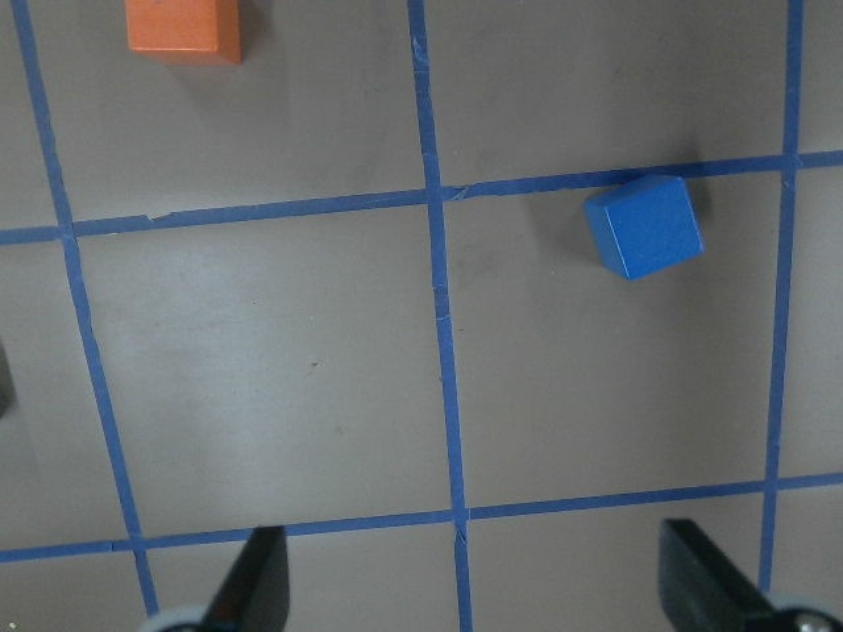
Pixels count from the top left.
Prompt: what sideways move puts the gripper in line with the blue block?
Response: Right by 4.7 inches

Prompt: Would the hand remain short of the blue block following a 4.3 inches forward move along its axis?
Response: Yes

Prompt: how far is the blue block off the gripper line vertically in the hand cam
Response: Up by 3.4 inches

